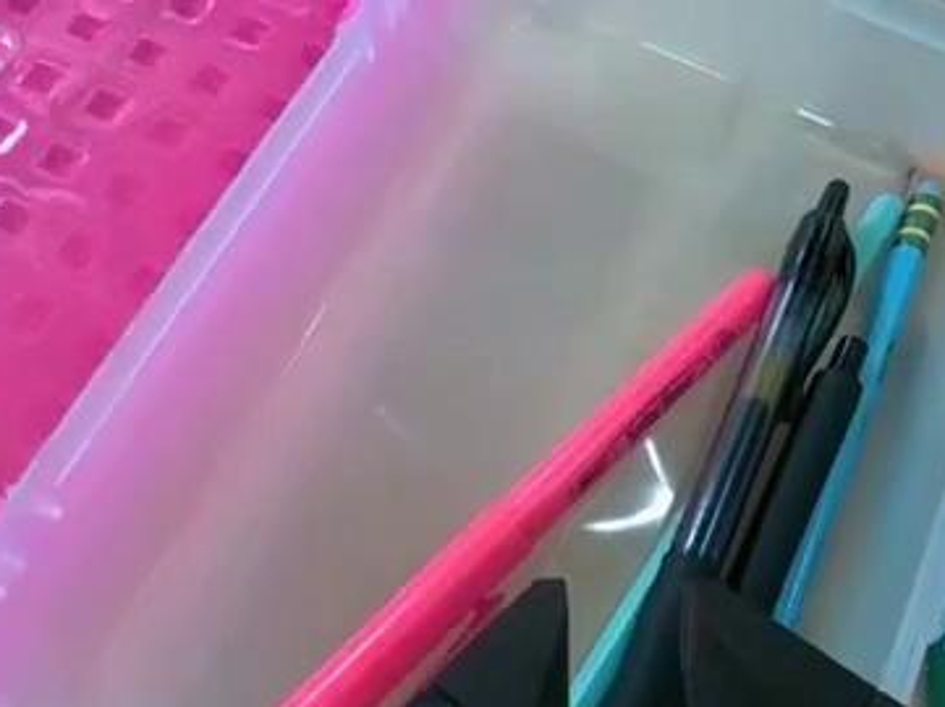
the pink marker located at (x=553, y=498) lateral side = Left.
